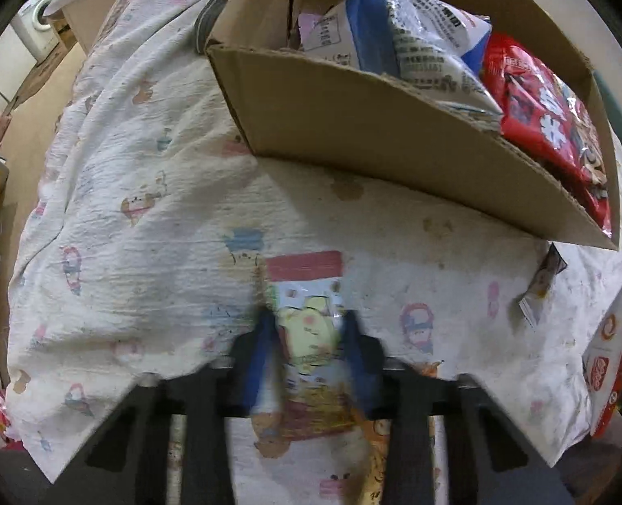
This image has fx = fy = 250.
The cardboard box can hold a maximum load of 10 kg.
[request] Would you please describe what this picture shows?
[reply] A black gripper is positioned around a small colorful packet on a white printed cloth, with an open cardboard box of packets nearby.
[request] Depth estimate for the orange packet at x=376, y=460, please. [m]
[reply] 0.091 metres.
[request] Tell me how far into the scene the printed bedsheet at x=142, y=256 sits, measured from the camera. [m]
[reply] The printed bedsheet at x=142, y=256 sits about 0.102 metres away.
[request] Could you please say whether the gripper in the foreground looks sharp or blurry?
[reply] Somewhat blurry
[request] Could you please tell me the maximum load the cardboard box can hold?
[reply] The cardboard box can hold a maximum load of 10 kg.
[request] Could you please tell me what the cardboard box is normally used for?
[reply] Storing or carrying items
